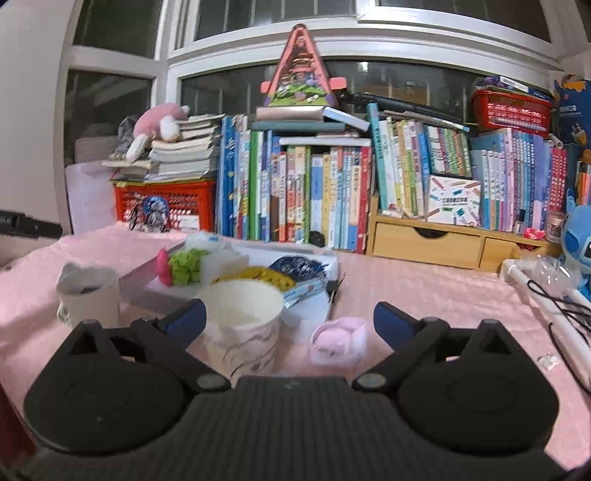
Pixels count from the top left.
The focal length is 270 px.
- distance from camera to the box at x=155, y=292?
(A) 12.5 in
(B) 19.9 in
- A
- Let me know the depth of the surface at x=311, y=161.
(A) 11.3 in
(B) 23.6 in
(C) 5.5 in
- B
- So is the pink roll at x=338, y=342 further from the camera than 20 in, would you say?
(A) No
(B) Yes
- A
